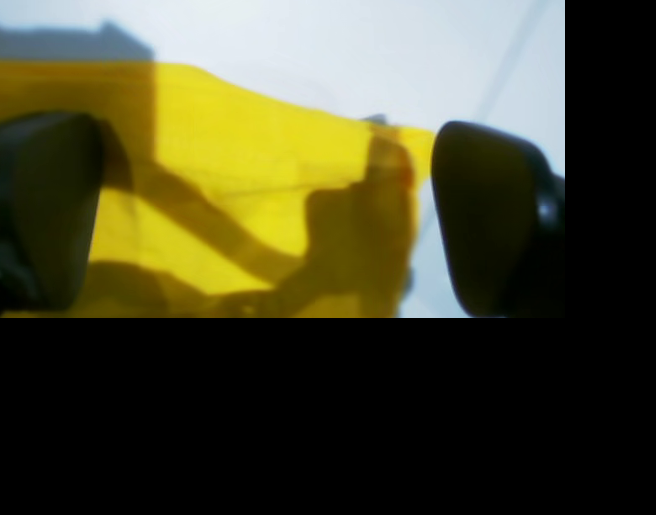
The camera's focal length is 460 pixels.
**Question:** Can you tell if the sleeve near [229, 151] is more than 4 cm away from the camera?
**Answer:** yes

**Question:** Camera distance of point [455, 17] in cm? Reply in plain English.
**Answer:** The camera is separated from point [455, 17] by 13.6 cm.

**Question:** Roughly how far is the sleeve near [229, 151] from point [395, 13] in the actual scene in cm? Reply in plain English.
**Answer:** Between the sleeve near [229, 151] and point [395, 13], the distance is 6.3 cm.

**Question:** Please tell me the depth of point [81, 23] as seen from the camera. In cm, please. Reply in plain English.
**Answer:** The range from the camera to point [81, 23] is 11.1 cm.

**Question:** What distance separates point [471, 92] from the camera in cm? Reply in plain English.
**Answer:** Point [471, 92] lies at roughly 14.3 cm from the camera.

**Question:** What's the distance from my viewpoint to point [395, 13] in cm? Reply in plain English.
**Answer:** In this image, the depth of point [395, 13] is roughly 13.1 cm.

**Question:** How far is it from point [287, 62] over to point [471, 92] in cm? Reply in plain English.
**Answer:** Straight-line distance, point [287, 62] to point [471, 92]: 5.9 cm.

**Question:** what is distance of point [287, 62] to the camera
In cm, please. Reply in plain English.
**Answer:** The depth of point [287, 62] is 12.6 cm.

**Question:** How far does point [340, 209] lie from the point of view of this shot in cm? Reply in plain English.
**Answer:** Point [340, 209] has a depth from the camera of 11.4 cm.

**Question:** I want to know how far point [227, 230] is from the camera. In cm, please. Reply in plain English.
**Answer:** From the viewpoint of this photo, point [227, 230] is 11.0 cm away.

